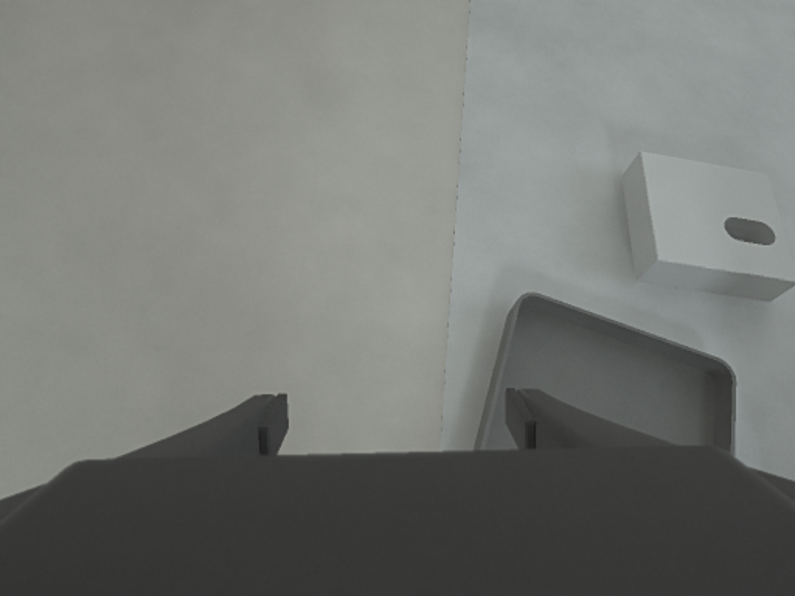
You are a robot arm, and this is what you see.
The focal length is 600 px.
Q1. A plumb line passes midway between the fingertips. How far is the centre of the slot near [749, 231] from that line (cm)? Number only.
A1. 24.4

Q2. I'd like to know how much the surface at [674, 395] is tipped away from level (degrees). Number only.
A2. 0

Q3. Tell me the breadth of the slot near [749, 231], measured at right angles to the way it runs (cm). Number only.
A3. 1.5

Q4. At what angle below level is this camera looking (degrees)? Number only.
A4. 60

